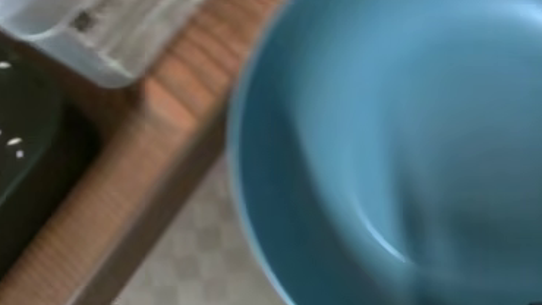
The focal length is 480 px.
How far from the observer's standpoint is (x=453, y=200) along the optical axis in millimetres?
214

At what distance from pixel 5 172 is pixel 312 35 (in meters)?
0.18

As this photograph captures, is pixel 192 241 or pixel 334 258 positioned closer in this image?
pixel 334 258

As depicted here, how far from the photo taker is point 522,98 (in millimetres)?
216

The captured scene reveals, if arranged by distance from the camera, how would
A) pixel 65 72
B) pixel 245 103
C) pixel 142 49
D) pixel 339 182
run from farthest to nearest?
pixel 65 72
pixel 142 49
pixel 339 182
pixel 245 103

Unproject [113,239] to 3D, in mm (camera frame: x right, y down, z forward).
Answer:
(-78, 44, 247)

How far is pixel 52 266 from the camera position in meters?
0.26

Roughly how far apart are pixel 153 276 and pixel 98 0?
129 millimetres

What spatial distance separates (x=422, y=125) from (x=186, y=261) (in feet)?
0.44

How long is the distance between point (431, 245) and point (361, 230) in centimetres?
3.3

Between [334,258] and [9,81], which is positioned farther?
[9,81]

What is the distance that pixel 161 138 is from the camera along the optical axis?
261 mm

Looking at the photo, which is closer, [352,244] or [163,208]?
[352,244]

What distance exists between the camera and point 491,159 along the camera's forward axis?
0.21 meters

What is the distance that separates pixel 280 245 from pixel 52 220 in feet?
0.44

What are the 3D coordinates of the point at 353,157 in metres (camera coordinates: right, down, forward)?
(0.041, 0.003, 0.231)

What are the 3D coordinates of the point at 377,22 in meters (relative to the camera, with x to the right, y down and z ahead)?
(0.052, -0.063, 0.229)

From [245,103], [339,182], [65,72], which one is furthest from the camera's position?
[65,72]

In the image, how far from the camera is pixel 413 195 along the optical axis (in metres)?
0.22

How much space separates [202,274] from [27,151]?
124mm

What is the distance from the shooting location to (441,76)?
0.745 ft

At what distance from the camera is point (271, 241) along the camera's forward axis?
0.636 feet

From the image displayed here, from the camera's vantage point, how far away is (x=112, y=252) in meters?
0.24
